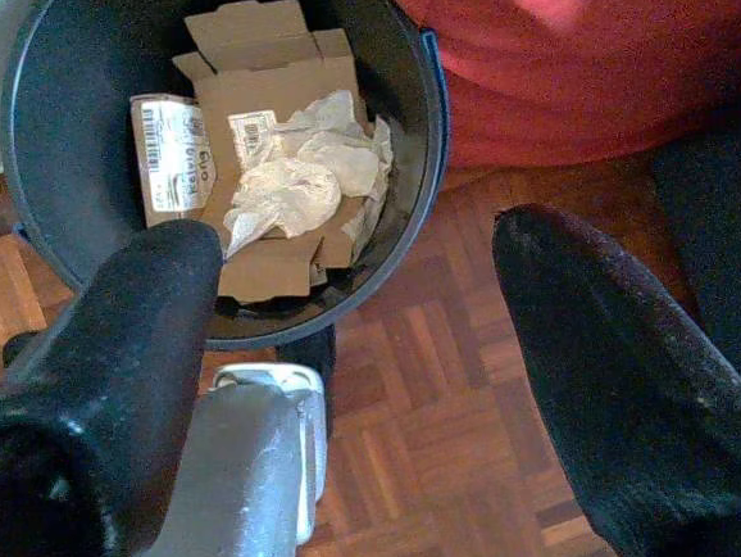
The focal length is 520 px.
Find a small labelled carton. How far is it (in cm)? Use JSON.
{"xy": [171, 152], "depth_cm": 49.1}
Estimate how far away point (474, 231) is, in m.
0.64
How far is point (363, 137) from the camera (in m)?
0.47
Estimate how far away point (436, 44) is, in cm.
33.7
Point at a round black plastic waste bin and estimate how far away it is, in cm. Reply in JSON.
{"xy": [63, 121], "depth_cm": 40.5}
